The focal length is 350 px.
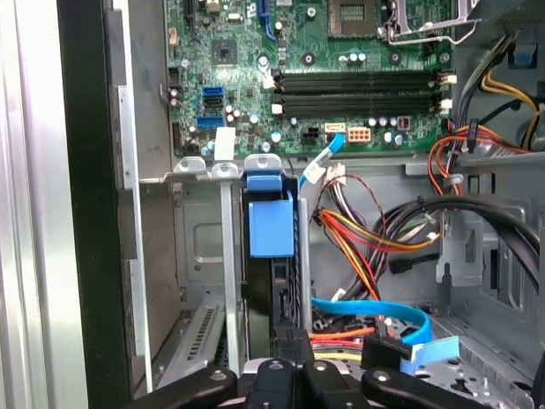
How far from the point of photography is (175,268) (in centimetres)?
31.0

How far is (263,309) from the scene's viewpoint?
17.3 cm

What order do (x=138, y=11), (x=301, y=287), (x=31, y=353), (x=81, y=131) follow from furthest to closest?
(x=31, y=353), (x=138, y=11), (x=301, y=287), (x=81, y=131)

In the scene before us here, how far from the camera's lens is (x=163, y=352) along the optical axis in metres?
0.23

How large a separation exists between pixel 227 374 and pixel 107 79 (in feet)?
0.41

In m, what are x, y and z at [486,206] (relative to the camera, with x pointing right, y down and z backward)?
(0.147, 0.001, -0.238)

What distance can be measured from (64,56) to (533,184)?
0.27 m

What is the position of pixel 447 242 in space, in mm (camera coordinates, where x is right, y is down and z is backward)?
(136, 30, -270)

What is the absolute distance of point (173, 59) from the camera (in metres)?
0.30

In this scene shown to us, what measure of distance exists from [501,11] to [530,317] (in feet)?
0.71

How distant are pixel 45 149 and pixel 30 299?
0.14 meters

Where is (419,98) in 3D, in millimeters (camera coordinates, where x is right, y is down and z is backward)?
(126, -91, -299)

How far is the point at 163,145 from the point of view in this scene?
0.935 ft

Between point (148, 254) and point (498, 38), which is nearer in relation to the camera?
point (148, 254)

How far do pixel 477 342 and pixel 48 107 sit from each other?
1.360 ft

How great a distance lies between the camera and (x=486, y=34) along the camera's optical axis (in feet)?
0.95

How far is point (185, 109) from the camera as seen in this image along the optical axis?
0.30 meters

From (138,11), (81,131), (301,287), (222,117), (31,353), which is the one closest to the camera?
(81,131)

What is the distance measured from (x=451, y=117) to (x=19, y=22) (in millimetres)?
394

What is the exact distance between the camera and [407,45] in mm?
301

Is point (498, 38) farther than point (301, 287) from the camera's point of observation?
Yes

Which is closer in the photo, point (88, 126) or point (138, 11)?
point (88, 126)

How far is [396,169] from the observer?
0.32 metres
